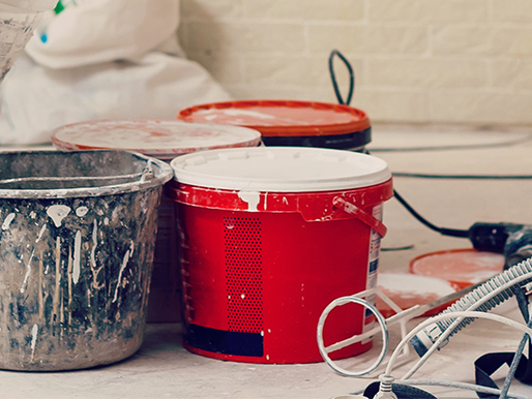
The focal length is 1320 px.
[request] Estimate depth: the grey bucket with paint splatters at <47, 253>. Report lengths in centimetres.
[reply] 165.8 centimetres.
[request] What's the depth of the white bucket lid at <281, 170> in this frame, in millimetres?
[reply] 1795 millimetres, roughly.
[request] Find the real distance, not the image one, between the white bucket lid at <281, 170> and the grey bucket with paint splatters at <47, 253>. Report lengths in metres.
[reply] Best guess: 0.347 metres.
